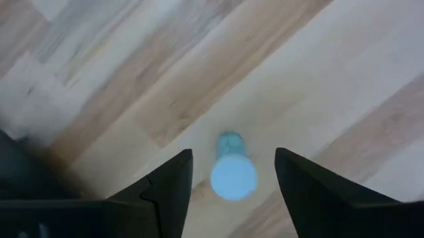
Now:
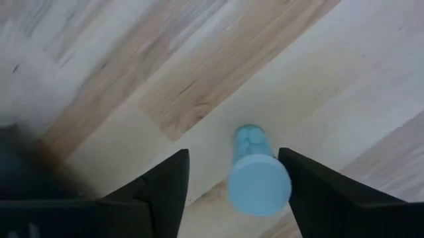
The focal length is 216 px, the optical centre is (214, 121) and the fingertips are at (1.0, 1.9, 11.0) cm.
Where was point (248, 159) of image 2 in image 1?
[224, 159]
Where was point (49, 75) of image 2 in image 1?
[58, 96]
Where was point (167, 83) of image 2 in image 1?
[156, 101]
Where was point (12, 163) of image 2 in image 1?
[23, 165]
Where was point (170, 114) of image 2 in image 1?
[158, 126]
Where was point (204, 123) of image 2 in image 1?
[187, 132]
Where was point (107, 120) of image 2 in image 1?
[106, 132]
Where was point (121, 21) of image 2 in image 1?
[119, 52]
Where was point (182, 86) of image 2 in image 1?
[168, 104]
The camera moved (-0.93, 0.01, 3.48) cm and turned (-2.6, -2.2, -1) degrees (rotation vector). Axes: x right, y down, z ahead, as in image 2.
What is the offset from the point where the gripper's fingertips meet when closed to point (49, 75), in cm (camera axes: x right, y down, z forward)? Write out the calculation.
Same point in image 1: (58, 96)
Lens distortion: small
Corrected for the turn = (58, 96) rotated by (2.6, 2.2, 1) degrees = (70, 84)
Shift in x = 70 - 49 = 21 px
Pixels from centre = 70 - 214 = -144 px
Depth = (focal length * move right - pixels from centre * move ahead) / shift = (216 * (-0.93) - (-144) * 3.48) / 21 = (-200.88 - (-501.12)) / 21 = 300.24 / 21 = 14.3 cm
Right of the camera: about -11.1 cm
Down from the camera: about -3.1 cm
Offset = (right, down, depth) - fingertips = (-11.1, -3.1, 14.3) - (1.0, 1.9, 11.0) = (-12.1, -5.0, 3.3) cm
If I closed now, would that point be between the fingertips? no
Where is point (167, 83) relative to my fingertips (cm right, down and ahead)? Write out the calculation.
Same point in image 1: (156, 101)
Lens distortion: small
Corrected for the turn = (156, 101) rotated by (2.6, 2.2, 1) degrees = (165, 90)
Shift in y = 90 - 83 = 7 px, too small to triangulate
Estimated depth: about 14.2 cm
Right of the camera = (x - centre x) * depth / focal length = (167 - 214) * 14.2 / 216 = -3.1 cm
Down from the camera = (y - centre y) * depth / focal length = (83 - 121) * 14.2 / 216 = -2.5 cm
Offset = (right, down, depth) - fingertips = (-3.1, -2.5, 14.2) - (1.0, 1.9, 11.0) = (-4.1, -4.4, 3.2) cm
If I closed now, would that point be between the fingertips? no
